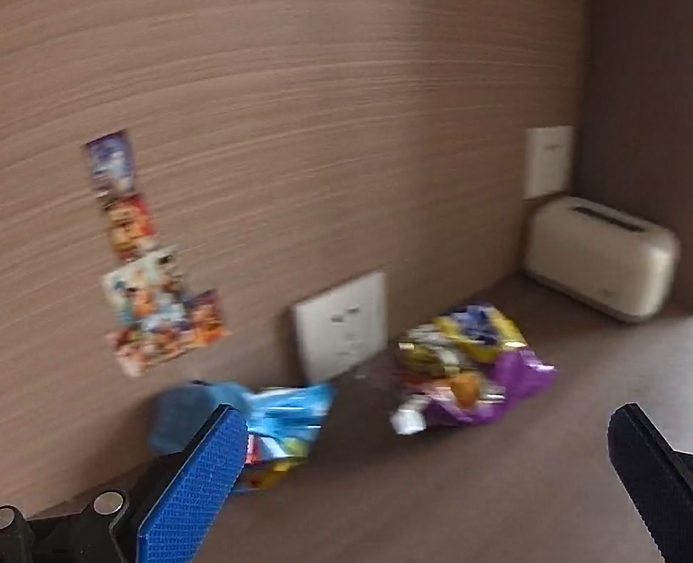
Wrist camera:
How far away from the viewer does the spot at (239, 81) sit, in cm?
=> It's 25.2cm away.
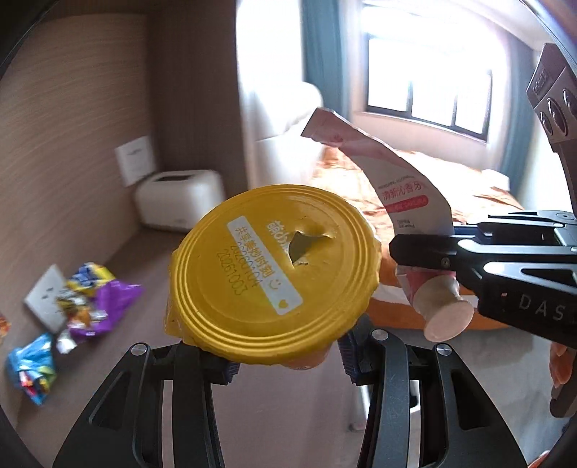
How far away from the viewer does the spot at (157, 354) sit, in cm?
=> It's 6.9cm away.
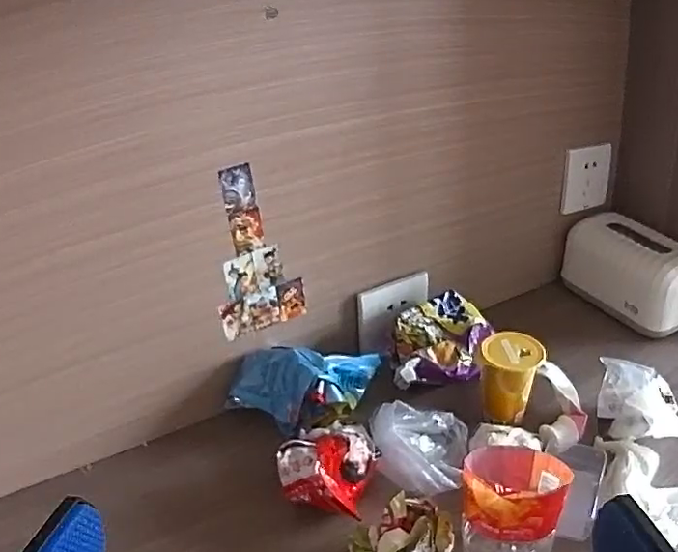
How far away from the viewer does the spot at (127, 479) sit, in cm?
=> It's 49.9cm away.
